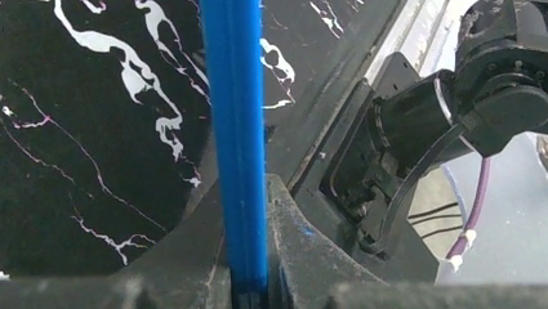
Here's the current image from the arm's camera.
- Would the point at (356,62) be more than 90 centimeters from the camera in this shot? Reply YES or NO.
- NO
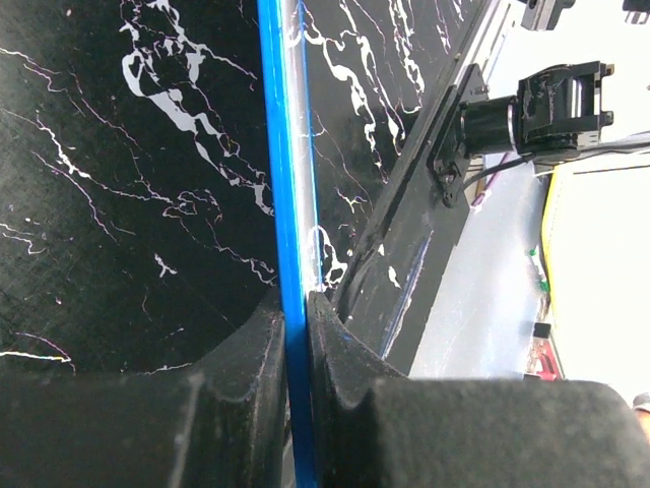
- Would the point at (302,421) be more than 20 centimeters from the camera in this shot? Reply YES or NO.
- NO
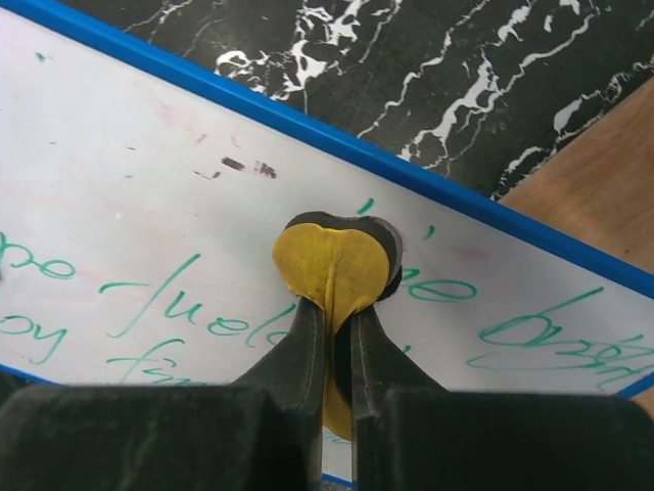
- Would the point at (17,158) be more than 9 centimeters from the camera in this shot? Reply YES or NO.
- YES
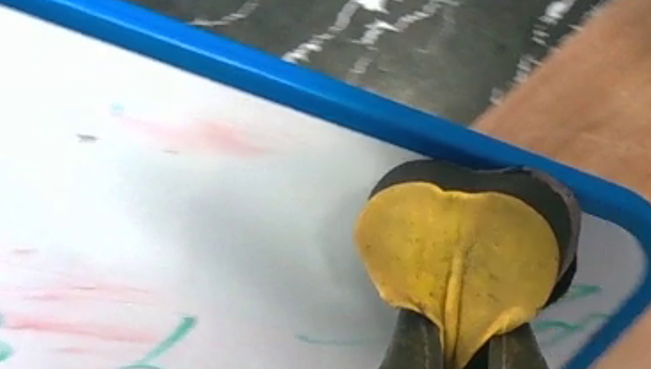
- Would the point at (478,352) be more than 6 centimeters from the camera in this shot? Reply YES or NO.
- YES
